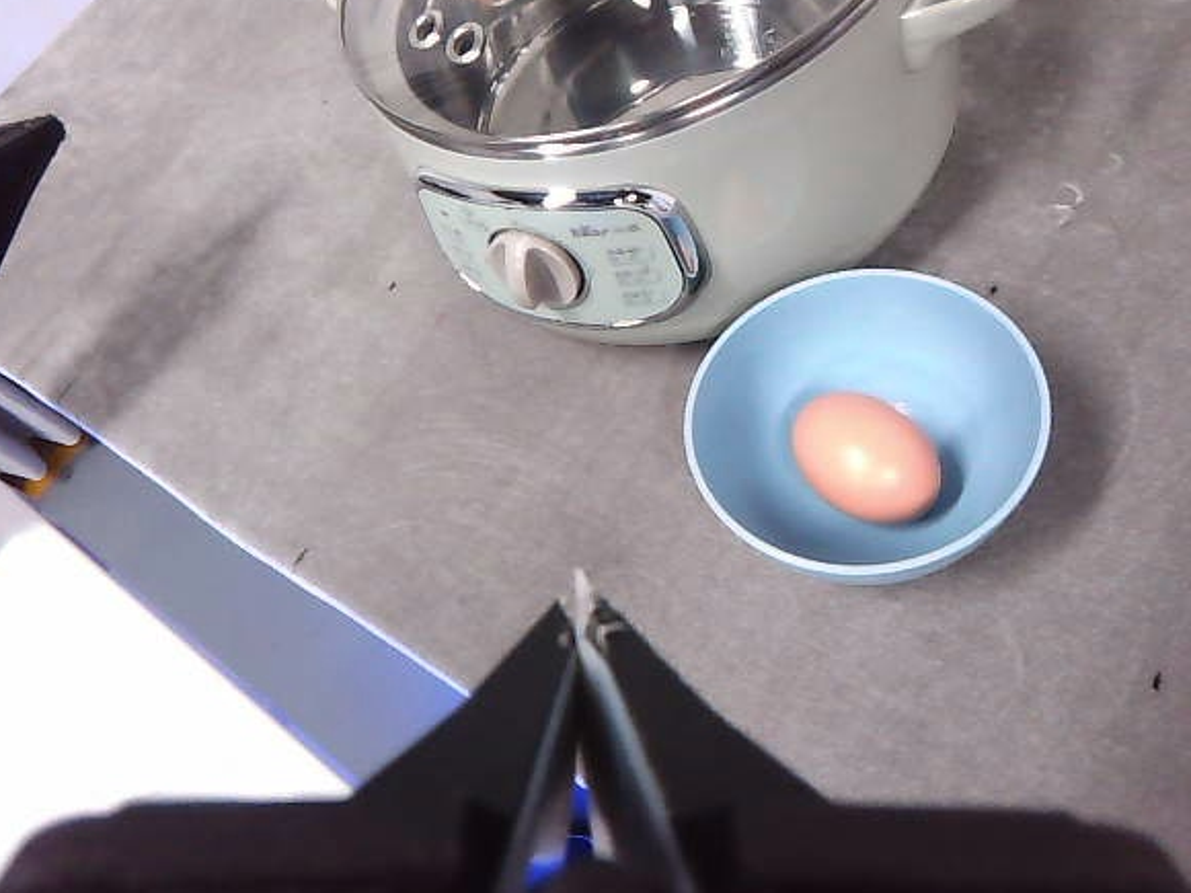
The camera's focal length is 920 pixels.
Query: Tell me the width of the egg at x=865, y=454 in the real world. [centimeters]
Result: 5.8 centimeters
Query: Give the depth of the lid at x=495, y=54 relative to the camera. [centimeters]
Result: 44.6 centimeters
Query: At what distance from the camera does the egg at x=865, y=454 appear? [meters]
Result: 0.331 meters
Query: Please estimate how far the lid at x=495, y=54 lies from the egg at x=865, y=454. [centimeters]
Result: 26.4 centimeters
